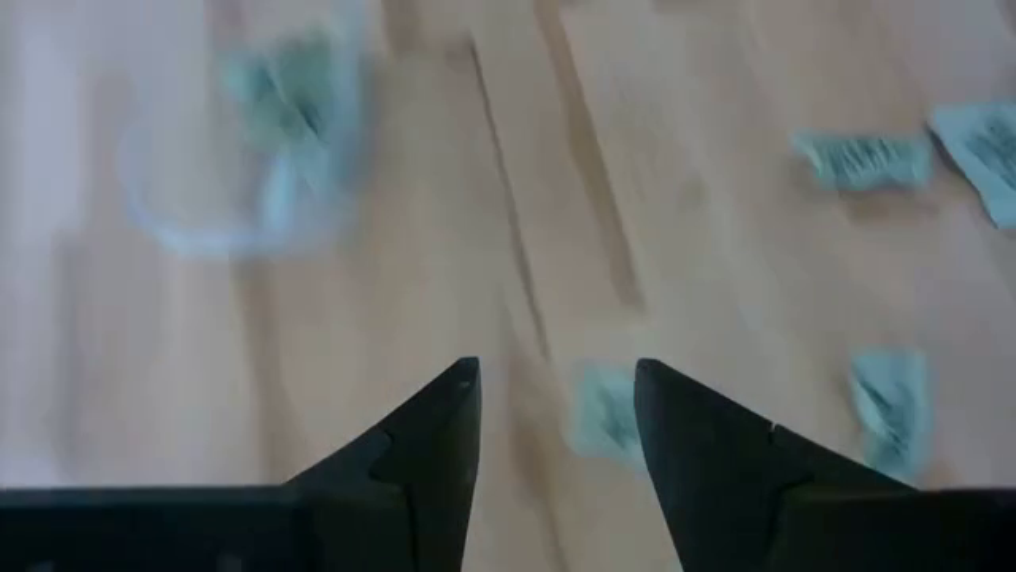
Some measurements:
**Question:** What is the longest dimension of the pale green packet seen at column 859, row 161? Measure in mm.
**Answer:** 45 mm

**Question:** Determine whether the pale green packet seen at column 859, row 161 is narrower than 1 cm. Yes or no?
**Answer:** No

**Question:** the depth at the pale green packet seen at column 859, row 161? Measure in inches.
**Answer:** 8.0 in

